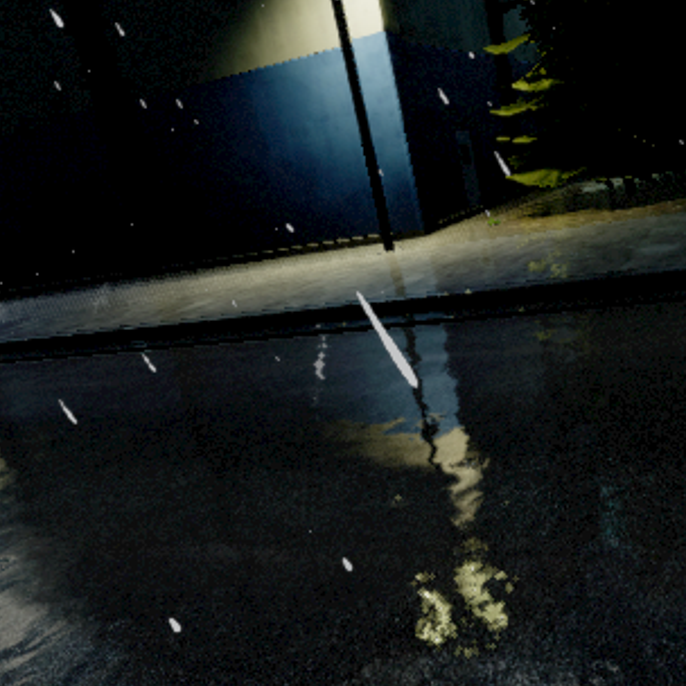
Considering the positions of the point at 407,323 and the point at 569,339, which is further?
the point at 407,323

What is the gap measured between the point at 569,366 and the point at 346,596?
3462 millimetres

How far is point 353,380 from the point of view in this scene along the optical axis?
7.59 metres

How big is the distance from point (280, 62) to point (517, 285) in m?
14.0

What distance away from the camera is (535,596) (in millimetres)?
3253

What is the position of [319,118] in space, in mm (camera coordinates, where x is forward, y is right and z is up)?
(20428, -507, 6228)

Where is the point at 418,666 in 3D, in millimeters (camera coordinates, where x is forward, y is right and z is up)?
(3043, 335, -1361)

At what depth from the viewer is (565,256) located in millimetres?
10528

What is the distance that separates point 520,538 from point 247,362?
6.21 metres

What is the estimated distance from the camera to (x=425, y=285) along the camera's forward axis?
10.7 meters

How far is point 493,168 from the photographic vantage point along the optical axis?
25542 millimetres

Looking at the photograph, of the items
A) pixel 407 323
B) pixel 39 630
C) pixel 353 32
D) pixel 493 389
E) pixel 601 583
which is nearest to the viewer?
pixel 601 583

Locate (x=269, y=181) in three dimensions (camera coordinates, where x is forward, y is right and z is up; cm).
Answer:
(2191, -196, 474)

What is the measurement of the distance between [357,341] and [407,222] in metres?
10.8

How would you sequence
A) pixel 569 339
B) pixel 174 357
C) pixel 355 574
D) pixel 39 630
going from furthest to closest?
pixel 174 357 > pixel 569 339 > pixel 39 630 > pixel 355 574

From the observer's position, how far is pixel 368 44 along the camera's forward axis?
729 inches

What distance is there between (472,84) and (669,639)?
2419cm

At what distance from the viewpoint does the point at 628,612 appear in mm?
2956

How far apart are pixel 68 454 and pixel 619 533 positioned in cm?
549

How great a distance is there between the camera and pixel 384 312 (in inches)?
396

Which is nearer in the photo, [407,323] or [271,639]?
[271,639]

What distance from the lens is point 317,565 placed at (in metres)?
4.11

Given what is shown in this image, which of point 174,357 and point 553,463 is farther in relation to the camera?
point 174,357
